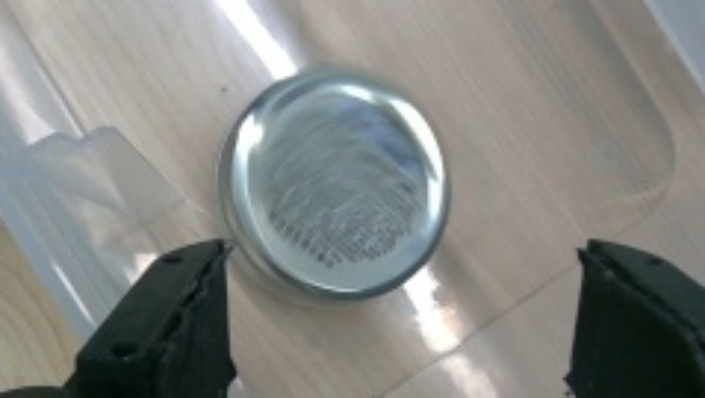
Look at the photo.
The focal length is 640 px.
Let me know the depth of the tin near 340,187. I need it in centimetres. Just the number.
20.2
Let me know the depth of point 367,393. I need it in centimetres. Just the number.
21.0
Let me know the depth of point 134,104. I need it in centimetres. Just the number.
21.5
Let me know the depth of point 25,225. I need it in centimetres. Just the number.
11.3
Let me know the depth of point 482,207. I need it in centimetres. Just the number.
22.3
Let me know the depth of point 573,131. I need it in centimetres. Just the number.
23.0
